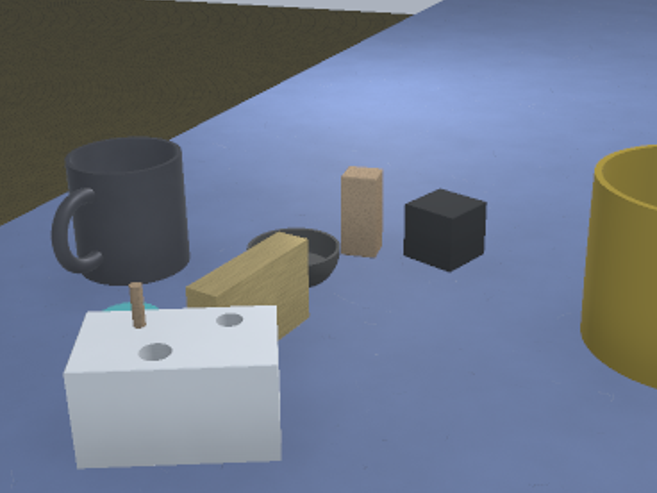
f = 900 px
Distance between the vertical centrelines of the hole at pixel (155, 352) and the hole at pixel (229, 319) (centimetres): 4.3
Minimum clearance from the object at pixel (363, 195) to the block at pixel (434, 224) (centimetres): 1.8
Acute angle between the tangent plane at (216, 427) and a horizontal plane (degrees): 90
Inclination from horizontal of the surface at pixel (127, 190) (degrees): 90
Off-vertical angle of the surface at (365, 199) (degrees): 0
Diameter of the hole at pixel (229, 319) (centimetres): 1.3
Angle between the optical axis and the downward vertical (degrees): 65
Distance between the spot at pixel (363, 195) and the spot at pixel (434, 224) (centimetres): 5.1
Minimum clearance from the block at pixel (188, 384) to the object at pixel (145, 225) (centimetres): 10.9
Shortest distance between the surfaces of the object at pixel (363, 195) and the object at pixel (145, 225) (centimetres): 10.6
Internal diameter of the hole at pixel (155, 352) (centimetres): 1.6
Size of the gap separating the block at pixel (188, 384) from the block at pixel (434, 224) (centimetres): 17.5
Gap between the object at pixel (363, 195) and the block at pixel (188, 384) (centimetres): 17.2
